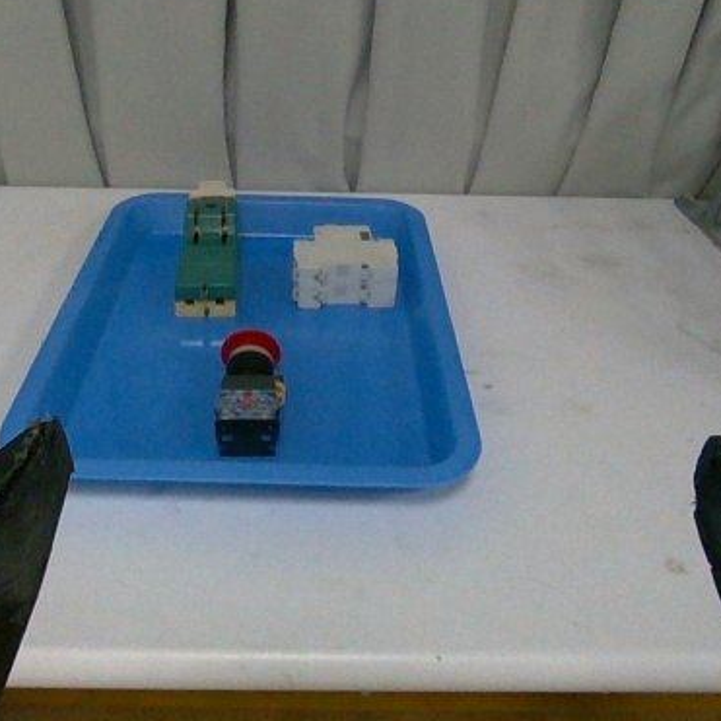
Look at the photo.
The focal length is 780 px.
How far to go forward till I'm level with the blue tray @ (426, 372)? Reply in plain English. The gripper's remaining advance to be level with the blue tray @ (426, 372) is 32.2 cm.
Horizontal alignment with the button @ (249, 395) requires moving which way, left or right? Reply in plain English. For alignment with the button @ (249, 395), the direction of travel is left.
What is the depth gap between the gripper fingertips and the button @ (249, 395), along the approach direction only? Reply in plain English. The forward distance from the fingertips along the tool axis to the button @ (249, 395) is 27.6 cm.
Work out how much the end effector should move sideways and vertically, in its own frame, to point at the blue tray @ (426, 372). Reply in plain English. In gripper coordinates, pointing the fingers straight at the blue tray @ (426, 372) calls for a shift of 7.4 cm to the right and 24.0 cm down.
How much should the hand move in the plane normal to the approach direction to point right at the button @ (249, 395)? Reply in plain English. Aligning the claw with the button @ (249, 395) in the gripper's own frame takes 3.7 cm to the left and 22.2 cm down.
